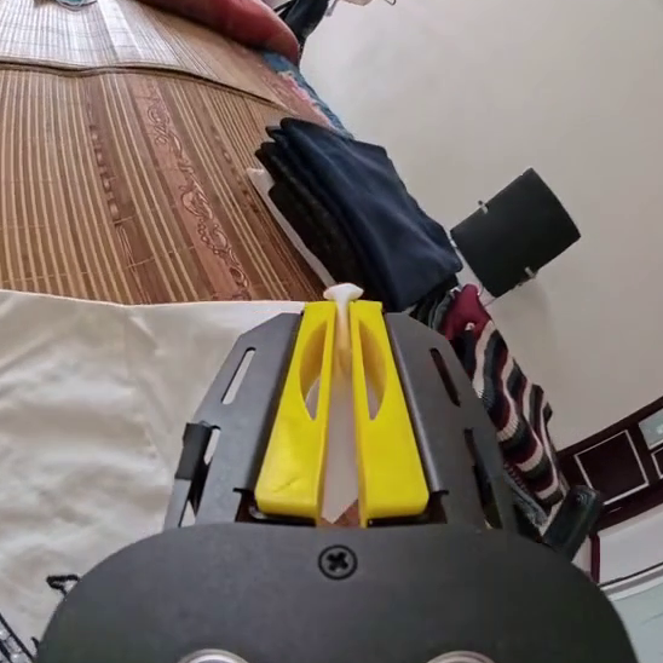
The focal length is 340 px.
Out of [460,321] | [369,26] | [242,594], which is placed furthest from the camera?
[369,26]

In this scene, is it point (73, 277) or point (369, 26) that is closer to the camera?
point (73, 277)

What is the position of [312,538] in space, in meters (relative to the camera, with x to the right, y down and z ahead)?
(-0.003, 0.037, 0.054)

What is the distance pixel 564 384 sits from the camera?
2477 mm

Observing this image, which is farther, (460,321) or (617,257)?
(617,257)

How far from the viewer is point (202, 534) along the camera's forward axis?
5.4 centimetres

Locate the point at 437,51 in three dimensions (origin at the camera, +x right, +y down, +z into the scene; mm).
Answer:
(981, -2563, 2397)

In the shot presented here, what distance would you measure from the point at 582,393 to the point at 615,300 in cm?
82.2

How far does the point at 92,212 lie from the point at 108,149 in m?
0.123

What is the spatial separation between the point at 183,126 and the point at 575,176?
113.03 inches

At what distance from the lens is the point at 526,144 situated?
2257mm

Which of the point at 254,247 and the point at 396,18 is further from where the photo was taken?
the point at 396,18

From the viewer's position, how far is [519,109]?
2.205m

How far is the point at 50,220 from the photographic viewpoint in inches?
11.78

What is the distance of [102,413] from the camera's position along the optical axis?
259 millimetres

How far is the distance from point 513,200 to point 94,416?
2.445m

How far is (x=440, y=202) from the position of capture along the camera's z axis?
2.731m

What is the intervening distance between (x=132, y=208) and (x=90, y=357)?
213 mm

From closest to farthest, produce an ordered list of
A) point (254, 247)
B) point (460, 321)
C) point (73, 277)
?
point (73, 277) < point (254, 247) < point (460, 321)

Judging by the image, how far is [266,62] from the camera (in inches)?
39.75

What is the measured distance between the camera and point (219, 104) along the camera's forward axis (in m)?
0.577

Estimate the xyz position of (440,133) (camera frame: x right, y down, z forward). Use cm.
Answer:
(96.7, -172.6, 259.3)

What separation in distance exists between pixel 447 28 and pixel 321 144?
10.660ft
